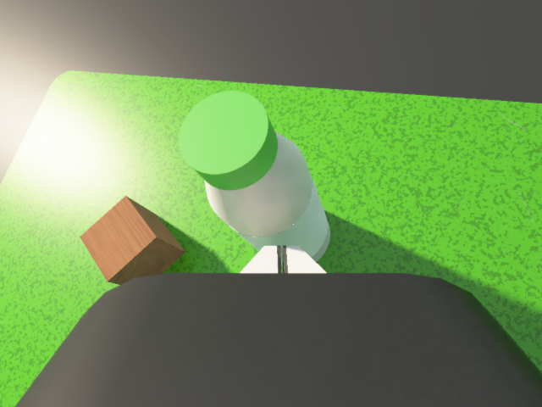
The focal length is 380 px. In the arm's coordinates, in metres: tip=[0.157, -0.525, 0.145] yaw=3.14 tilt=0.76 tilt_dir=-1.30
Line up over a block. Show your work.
Block: at (130, 242)
Spot straight below the gripper: (309, 289)
Offset right in the picture ≈ -0.095 m
Offset up in the picture ≈ 0.024 m
Picture right, in the arm's axes = (cos(yaw), sin(yaw)) = (cos(3.14), sin(3.14)) = (-1.000, 0.002)
Picture up, in the arm's axes = (-sin(yaw), cos(yaw)) = (-0.002, -1.000)
Move = offset right × picture right + offset up × picture up = -0.095 × (-1.000, 0.002) + 0.024 × (-0.002, -1.000) = (0.095, -0.024) m
New position = tip + move = (0.157, -0.525) + (0.095, -0.024) = (0.252, -0.549) m
Length of the move = √(0.095² + (-0.024)²) = 0.098 m
Already lined up (within 0.02 m)? 0.098 ≥ 0.02, so no
